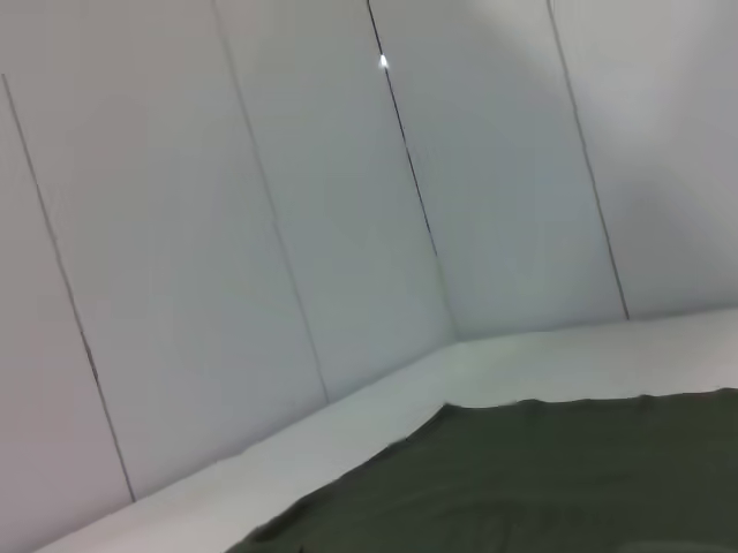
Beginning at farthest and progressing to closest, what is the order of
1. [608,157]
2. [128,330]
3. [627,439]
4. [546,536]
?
[608,157], [128,330], [627,439], [546,536]

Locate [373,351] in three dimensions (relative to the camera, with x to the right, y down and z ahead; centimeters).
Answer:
(-0.5, 14.1, 133.2)

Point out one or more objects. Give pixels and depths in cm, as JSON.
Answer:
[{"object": "shirt", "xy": [555, 472], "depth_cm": 65.0}]

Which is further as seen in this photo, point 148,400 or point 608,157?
point 608,157

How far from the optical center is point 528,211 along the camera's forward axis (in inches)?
51.66

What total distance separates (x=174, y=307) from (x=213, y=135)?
29.3 centimetres

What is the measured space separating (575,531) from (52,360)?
70.5 centimetres

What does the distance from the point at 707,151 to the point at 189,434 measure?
0.897 metres

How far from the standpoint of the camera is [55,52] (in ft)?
3.247

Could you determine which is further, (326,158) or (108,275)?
(326,158)

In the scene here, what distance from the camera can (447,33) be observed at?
133.0cm

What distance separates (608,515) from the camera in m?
0.540

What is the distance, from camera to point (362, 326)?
1321 mm

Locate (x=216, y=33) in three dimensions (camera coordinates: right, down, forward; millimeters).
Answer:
(-267, -411, 1180)

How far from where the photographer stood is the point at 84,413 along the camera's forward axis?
0.949m

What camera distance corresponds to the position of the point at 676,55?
107.5cm

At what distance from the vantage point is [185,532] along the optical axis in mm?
779

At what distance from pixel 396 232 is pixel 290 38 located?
0.418m
